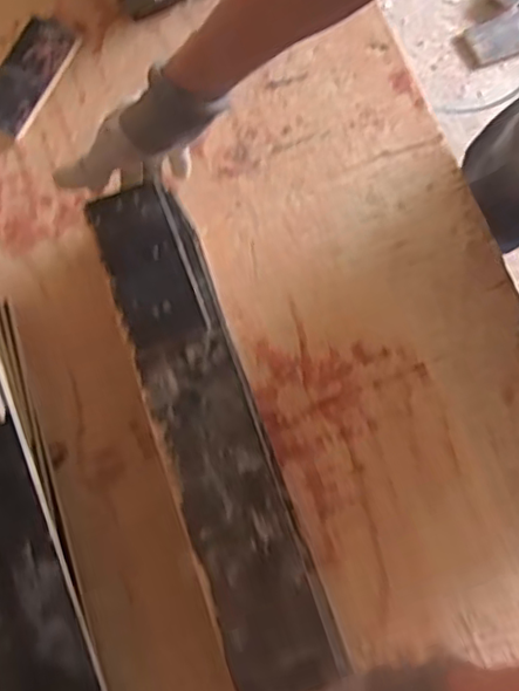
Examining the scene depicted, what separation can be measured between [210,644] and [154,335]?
29.6 cm

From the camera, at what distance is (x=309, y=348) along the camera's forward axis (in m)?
0.692

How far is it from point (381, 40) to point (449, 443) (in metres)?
0.435

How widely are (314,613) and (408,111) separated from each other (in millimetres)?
503

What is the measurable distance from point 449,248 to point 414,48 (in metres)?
0.928

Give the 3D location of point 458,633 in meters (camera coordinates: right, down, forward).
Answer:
(0.174, 0.252, 0.658)

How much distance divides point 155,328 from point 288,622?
252 mm

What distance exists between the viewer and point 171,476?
0.564 m

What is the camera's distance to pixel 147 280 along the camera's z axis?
0.556 meters

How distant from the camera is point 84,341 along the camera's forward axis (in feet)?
2.173

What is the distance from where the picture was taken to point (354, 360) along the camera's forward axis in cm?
69.3

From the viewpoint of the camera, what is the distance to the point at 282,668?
0.559 meters

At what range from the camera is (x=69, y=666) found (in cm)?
54.1

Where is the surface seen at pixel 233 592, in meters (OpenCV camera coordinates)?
(-0.022, 0.189, 0.559)

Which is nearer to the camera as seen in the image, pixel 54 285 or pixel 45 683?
pixel 45 683

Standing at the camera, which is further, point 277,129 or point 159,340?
point 277,129

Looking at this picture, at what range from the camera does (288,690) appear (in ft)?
1.825

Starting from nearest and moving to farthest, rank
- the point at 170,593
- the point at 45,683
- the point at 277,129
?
1. the point at 45,683
2. the point at 170,593
3. the point at 277,129

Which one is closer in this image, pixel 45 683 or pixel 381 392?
pixel 45 683

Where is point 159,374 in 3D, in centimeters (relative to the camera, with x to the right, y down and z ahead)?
(-8.3, 2.1, 56.3)

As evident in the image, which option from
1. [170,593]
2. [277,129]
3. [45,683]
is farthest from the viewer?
[277,129]

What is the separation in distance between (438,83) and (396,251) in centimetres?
88.3

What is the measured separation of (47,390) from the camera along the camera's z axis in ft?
2.146
